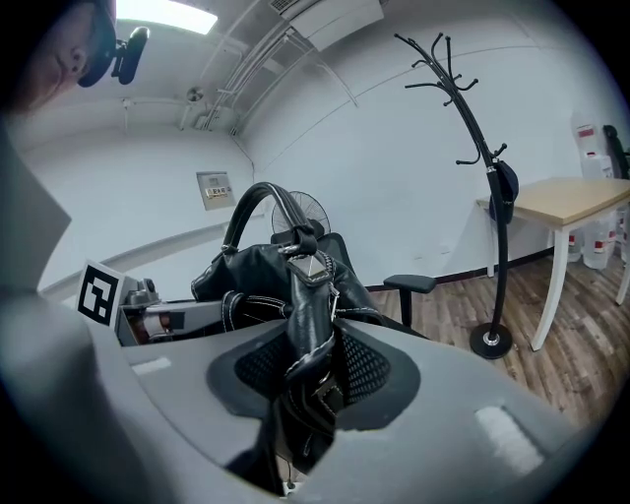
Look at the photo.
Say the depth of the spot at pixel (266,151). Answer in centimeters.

184.8 cm.

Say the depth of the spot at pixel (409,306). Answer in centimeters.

52.3 cm.

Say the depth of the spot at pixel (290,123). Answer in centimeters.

151.4 cm.

